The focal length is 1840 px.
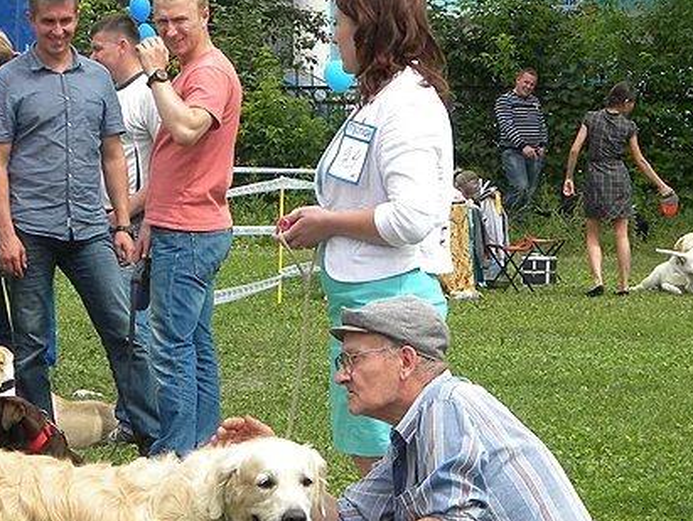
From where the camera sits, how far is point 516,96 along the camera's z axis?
2238 centimetres

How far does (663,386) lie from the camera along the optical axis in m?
11.6

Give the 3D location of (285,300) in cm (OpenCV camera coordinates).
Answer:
(-55, 37, 1666)

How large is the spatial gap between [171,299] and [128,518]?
9.83 feet

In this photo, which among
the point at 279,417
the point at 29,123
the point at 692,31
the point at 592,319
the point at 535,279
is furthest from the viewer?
the point at 692,31

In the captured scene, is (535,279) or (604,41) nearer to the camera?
(535,279)

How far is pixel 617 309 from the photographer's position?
53.8 ft

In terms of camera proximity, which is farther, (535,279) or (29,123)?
(535,279)

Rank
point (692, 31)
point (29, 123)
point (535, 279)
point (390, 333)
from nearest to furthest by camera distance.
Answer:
point (390, 333), point (29, 123), point (535, 279), point (692, 31)

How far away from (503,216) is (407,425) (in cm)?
1507

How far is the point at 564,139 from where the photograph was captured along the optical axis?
25703 millimetres

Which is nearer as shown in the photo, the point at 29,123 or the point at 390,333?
the point at 390,333

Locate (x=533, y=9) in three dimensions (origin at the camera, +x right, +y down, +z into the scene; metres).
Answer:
(2.66, -3.56, 26.33)

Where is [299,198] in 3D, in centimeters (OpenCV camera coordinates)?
(-61, -80, 2361)

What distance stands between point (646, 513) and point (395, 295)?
2.97m

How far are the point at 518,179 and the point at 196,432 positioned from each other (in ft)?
49.9

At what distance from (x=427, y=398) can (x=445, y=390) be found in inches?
2.0

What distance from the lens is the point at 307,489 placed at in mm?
4531

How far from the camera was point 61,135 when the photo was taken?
8.12 meters

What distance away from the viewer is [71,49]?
8285mm

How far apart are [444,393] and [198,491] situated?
2.24ft

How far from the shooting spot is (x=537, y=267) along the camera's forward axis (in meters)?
18.8

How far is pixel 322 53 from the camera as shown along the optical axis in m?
32.7
